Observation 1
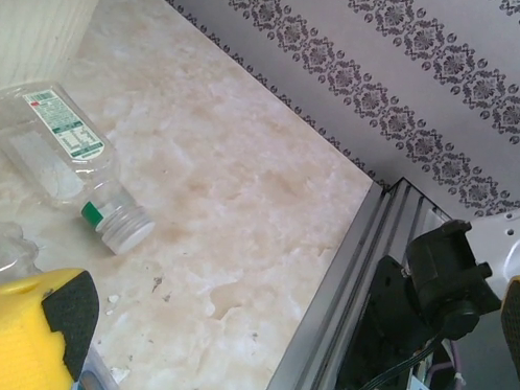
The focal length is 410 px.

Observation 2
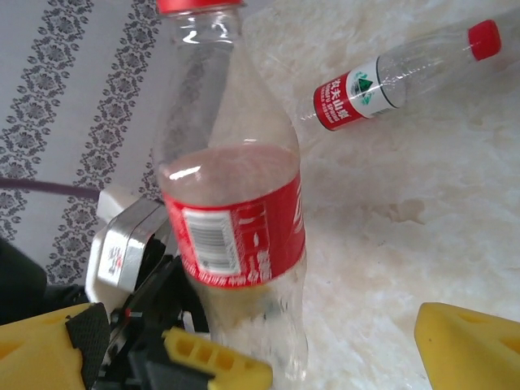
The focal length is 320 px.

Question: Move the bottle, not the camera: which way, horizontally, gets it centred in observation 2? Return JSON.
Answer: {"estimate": "left"}

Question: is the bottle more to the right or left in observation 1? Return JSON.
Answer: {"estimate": "left"}

